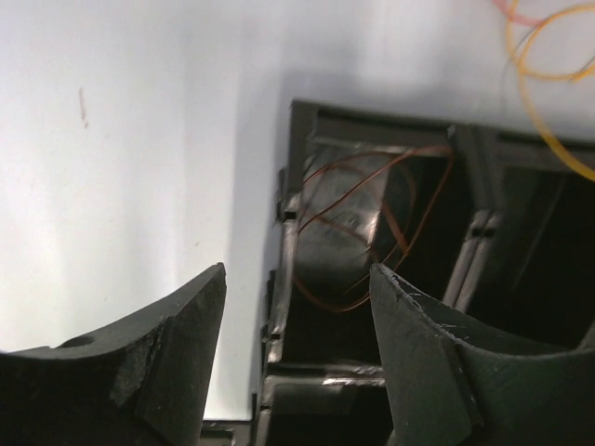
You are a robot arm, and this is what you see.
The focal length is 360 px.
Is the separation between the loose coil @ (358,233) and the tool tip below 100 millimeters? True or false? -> false
